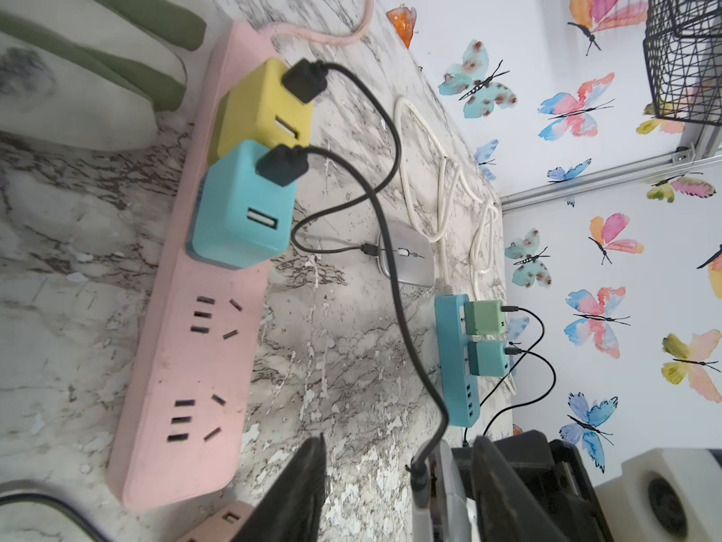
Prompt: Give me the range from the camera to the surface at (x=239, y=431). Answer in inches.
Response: around 6.1 in

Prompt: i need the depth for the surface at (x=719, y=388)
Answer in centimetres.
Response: around 48.4 cm

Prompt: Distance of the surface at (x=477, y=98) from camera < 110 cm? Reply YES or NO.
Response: YES

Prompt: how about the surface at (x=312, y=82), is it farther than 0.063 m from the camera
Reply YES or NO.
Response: YES

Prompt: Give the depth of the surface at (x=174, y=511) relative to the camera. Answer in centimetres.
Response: around 15.3 cm

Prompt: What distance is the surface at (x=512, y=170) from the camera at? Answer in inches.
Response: around 27.2 in

